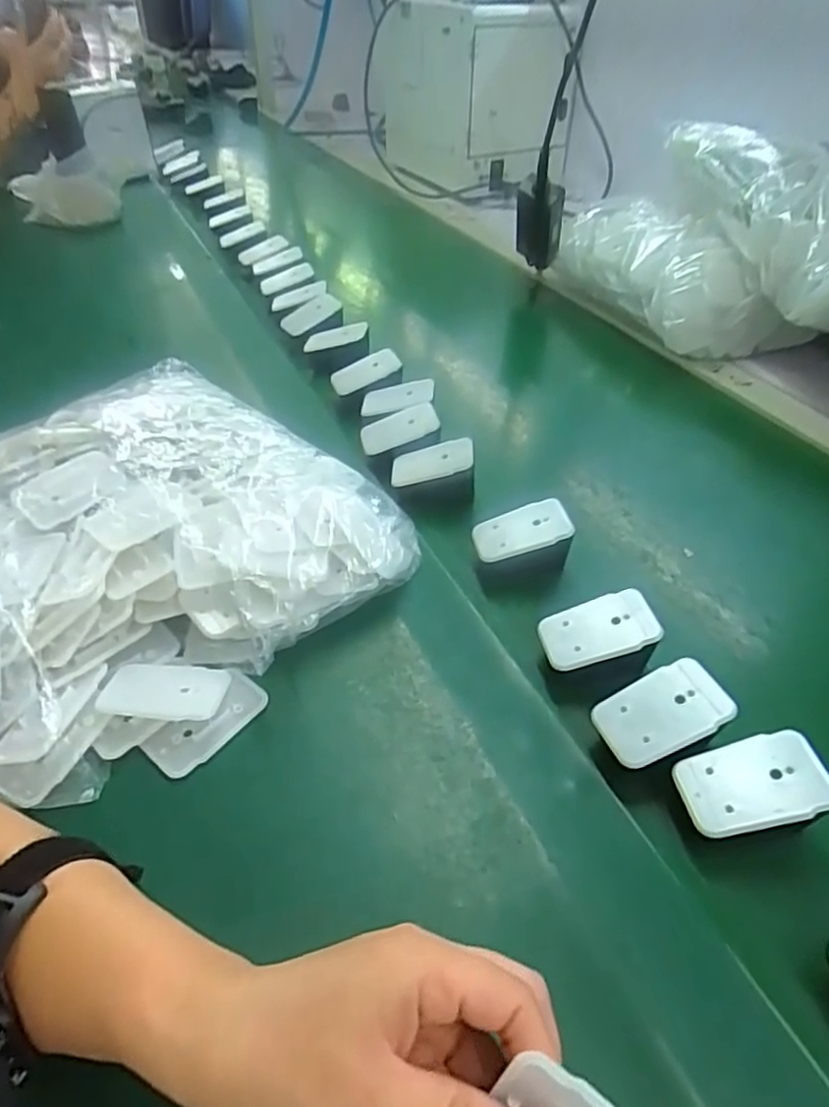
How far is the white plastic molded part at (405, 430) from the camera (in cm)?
56.7
